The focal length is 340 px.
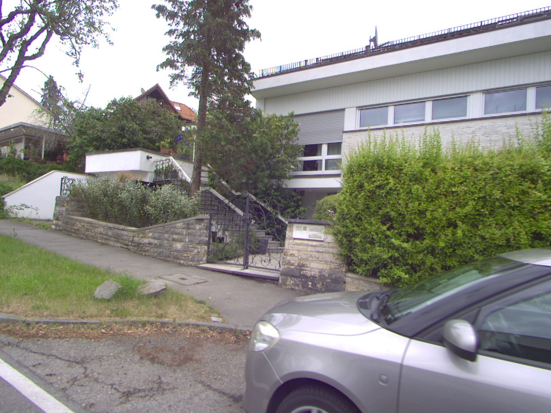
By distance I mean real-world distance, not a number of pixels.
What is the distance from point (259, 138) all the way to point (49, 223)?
8831 millimetres

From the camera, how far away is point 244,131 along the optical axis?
965 centimetres

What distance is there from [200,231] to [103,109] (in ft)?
47.1

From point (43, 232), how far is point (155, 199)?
4.02 meters

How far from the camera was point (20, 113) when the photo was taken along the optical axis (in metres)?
34.5

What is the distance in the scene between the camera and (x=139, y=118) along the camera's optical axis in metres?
19.6

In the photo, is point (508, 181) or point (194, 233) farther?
point (194, 233)

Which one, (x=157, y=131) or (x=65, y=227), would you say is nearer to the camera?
(x=65, y=227)

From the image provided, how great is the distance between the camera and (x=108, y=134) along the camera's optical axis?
18265 millimetres

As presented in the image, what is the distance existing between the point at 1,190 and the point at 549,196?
17.2 metres

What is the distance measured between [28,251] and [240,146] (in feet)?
17.0

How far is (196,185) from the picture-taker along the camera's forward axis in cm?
1016

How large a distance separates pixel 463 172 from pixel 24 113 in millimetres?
42074

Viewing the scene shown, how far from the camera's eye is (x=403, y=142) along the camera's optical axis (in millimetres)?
5724

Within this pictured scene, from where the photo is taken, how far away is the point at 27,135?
1005 inches

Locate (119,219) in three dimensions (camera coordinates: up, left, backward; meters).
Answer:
(-0.36, 4.67, -10.18)

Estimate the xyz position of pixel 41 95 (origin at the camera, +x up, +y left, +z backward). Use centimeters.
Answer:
(730, 1599, -2343)

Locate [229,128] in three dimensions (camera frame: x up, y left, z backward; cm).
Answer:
(196, 122, -900)

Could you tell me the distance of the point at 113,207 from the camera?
410 inches

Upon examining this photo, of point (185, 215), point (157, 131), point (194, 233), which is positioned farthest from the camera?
point (157, 131)

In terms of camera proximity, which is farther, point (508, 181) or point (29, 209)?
point (29, 209)

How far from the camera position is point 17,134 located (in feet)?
83.7

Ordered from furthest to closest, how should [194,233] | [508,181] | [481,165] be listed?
[194,233] > [481,165] > [508,181]
